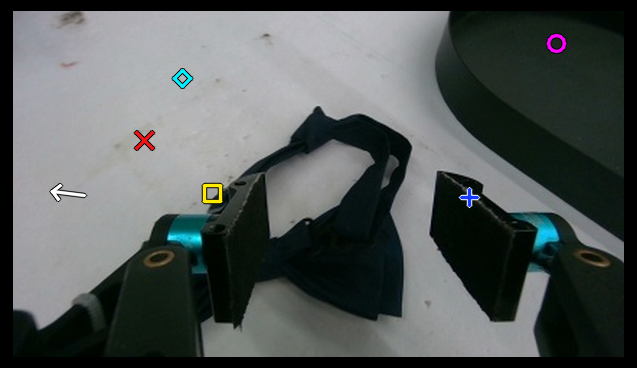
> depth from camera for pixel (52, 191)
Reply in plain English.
Roughly 16.5 cm.
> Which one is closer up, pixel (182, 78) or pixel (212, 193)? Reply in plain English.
pixel (212, 193)
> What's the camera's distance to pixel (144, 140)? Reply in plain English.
About 17.8 cm from the camera.
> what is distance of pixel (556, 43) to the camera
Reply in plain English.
Close to 19.8 cm.
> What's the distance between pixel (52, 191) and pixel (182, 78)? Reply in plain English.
9.7 cm or so.
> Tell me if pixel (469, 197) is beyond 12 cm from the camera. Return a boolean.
false
